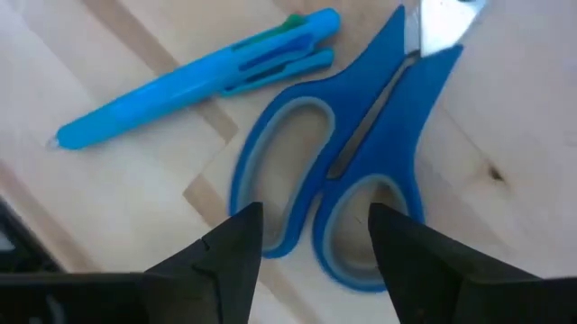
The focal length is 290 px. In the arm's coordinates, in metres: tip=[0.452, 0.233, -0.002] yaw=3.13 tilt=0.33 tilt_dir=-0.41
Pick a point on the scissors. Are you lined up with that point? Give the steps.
Scissors: pixel (347, 166)
Spot straight below the gripper: (318, 214)
Gap right in the picture: about 0.011 m
Gap up in the picture: about 0.019 m
Picture right, in the arm's axes = (cos(yaw), sin(yaw)) = (cos(3.13), sin(3.13)) = (-1.000, 0.012)
Picture up, in the arm's axes = (-sin(yaw), cos(yaw)) = (-0.012, -1.000)
Move = gap right * picture right + gap up * picture up = 0.011 * (-1.000, 0.012) + 0.019 * (-0.012, -1.000) = (-0.011, -0.019) m
Target = tip + move = (0.452, 0.233) + (-0.011, -0.019) = (0.441, 0.214) m
Distance to move = sqrt((-0.011)^2 + (-0.019)^2) = 0.022 m
Lined up (within 0.02 m)? 0.022 >= 0.02, so no
